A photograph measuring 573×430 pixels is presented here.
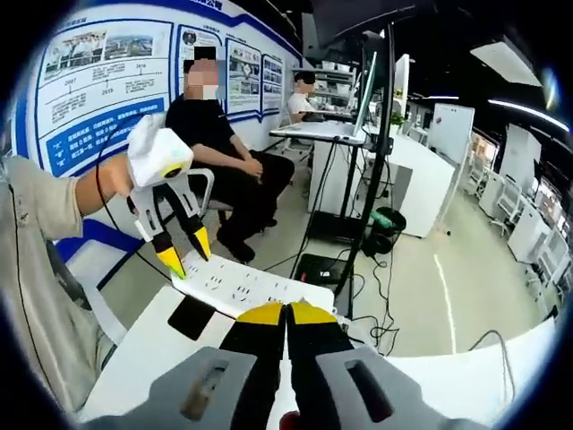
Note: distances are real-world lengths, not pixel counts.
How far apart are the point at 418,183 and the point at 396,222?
382mm

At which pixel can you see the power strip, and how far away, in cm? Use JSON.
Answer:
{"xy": [256, 288], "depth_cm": 22.8}

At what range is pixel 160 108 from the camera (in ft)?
3.527

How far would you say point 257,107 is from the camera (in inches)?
104.55

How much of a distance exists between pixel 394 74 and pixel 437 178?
1157 millimetres

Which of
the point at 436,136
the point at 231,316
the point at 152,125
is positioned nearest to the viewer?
the point at 152,125

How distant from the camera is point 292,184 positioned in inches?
87.28

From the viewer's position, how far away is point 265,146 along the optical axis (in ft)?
10.864

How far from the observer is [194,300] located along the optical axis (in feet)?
0.695

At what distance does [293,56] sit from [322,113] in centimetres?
422.3

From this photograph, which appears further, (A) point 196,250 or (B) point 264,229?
(B) point 264,229

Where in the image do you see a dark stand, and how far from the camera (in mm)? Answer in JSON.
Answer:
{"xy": [375, 151], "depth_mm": 561}

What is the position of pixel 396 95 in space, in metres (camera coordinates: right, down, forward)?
(1.646, -1.829, 2.017)

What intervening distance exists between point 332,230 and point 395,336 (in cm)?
90.2

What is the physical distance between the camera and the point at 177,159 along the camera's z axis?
0.170m

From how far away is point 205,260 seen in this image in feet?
0.846

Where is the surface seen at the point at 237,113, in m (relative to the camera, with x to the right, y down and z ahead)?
(-0.655, -1.395, 2.186)

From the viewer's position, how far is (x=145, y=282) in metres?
0.980

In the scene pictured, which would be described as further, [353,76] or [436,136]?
[353,76]
